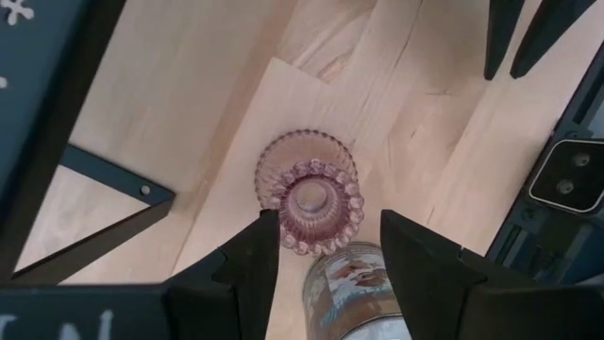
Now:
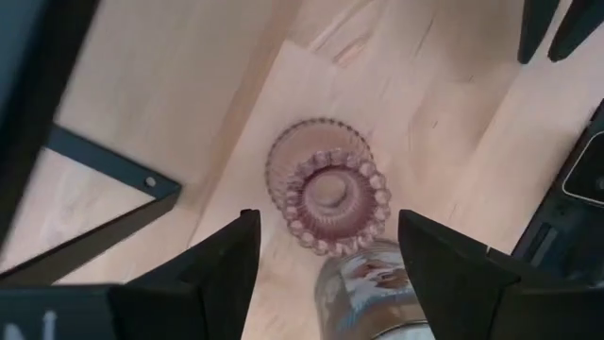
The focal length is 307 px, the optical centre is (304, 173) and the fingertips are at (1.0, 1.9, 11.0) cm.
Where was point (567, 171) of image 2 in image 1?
[533, 177]
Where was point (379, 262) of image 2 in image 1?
[361, 263]
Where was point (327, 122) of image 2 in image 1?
[311, 133]
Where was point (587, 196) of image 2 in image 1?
[551, 200]
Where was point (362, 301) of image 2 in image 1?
[343, 298]
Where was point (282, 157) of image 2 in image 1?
[270, 166]
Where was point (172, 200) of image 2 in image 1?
[166, 207]
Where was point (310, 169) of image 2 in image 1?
[291, 178]
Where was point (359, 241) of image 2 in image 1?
[336, 242]
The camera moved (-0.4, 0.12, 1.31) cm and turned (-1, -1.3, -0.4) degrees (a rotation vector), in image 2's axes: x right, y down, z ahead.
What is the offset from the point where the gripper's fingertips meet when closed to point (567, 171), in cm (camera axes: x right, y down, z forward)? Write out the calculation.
Match in image 1: (533, 177)
Lens distortion: small
Without the rotation = (533, 177) rotated by (1, 1.3, 0.4) degrees = (544, 173)
Disparity in x = 544 - 567 = -23 px
Pixels from centre = 544 - 304 = 240 px
Depth = (focal length * move right - pixels from centre * move ahead) / disparity = (307 * (-0.4) - 240 * 1.31) / (-23) = (-122.8 - 314.4) / (-23) = -437.2 / (-23) = 19.0 cm
Right of the camera ~ 16.5 cm
Down from the camera ~ -0.1 cm
From the fingertips = (right, down, depth) - fingertips = (16.5, -0.1, 19.0) - (1.0, 1.9, 11.0) = (15.5, -2.0, 8.0) cm
Between the fingers? no
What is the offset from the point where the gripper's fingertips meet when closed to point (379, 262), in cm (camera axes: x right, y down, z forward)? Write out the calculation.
Match in image 1: (361, 263)
Lens distortion: small
Without the rotation = (361, 263) rotated by (1, 1.3, 0.4) degrees = (367, 258)
Disparity in x = 367 - 379 = -12 px
Pixels from centre = 367 - 304 = 63 px
Depth = (focal length * move right - pixels from centre * move ahead) / disparity = (307 * (-0.4) - 63 * 1.31) / (-12) = (-122.8 - 82.53) / (-12) = -205.33 / (-12) = 17.1 cm
Right of the camera = (x - centre x) * depth / focal length = (379 - 304) * 17.1 / 307 = 4.2 cm
Down from the camera = (y - centre y) * depth / focal length = (262 - 173) * 17.1 / 307 = 5.0 cm
From the fingertips = (right, down, depth) - fingertips = (4.2, 5.0, 17.1) - (1.0, 1.9, 11.0) = (3.2, 3.1, 6.1) cm
Between the fingers? no
